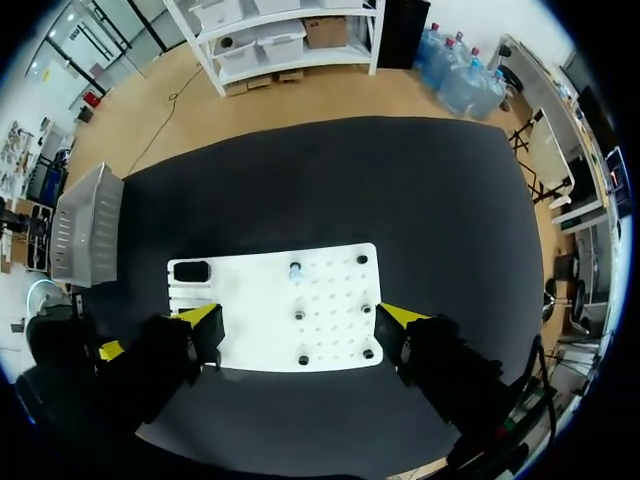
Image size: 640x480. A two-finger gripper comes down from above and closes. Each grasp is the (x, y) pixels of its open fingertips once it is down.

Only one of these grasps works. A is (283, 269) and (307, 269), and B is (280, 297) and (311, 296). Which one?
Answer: A

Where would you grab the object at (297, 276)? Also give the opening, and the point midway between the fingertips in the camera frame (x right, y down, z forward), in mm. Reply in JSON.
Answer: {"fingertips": [[280, 271], [311, 271]], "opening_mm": 37, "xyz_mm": [-13, 46, 249]}

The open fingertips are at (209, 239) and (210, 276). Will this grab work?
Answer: No

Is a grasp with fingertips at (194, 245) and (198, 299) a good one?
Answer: Yes

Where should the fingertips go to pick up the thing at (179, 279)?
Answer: [[195, 254], [197, 290]]

